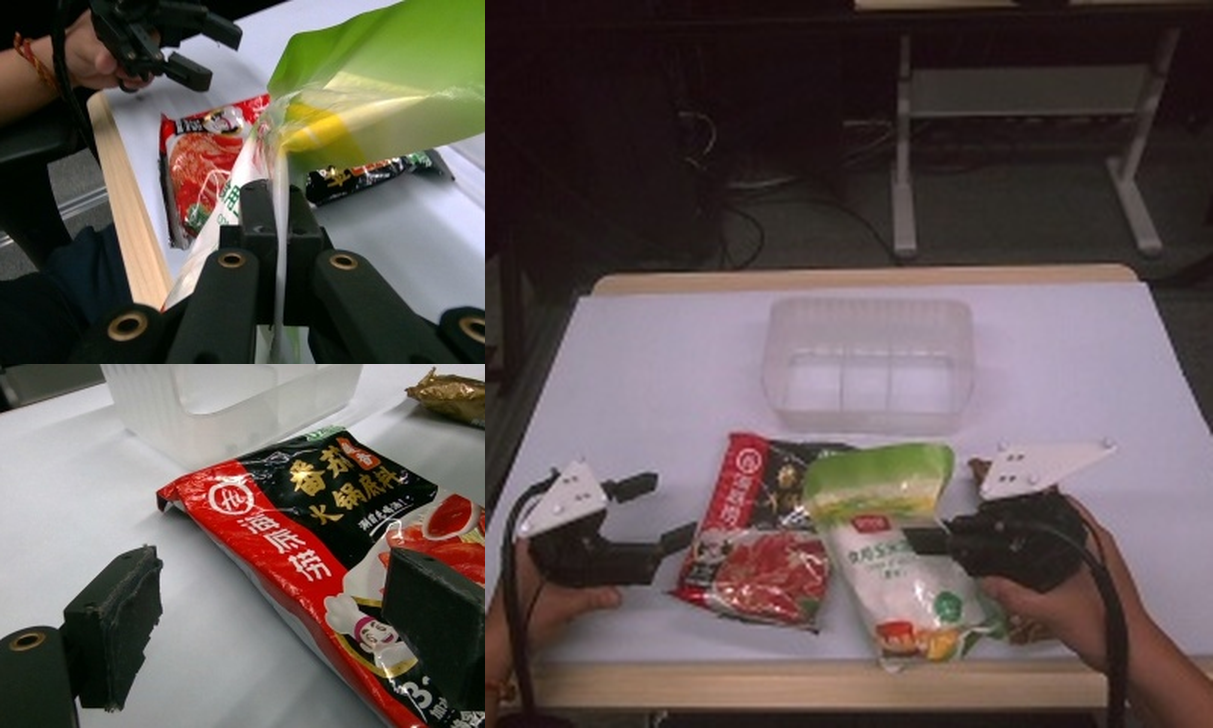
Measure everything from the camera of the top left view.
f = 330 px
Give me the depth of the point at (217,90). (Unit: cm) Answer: 40.1 centimetres
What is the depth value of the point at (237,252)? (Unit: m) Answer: 0.071 metres
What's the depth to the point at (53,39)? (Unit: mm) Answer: 325 millimetres
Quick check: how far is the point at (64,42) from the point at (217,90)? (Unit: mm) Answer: 170 millimetres
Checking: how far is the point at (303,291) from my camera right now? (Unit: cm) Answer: 7.8 centimetres
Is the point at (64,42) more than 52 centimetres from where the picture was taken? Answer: no
